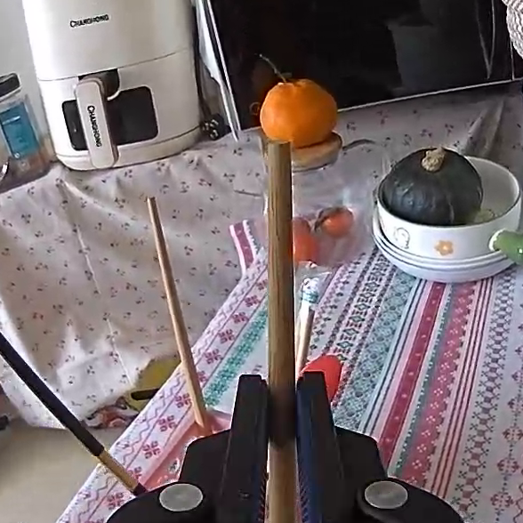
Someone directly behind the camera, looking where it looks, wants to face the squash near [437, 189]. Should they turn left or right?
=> right
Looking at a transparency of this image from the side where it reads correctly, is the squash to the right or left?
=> right
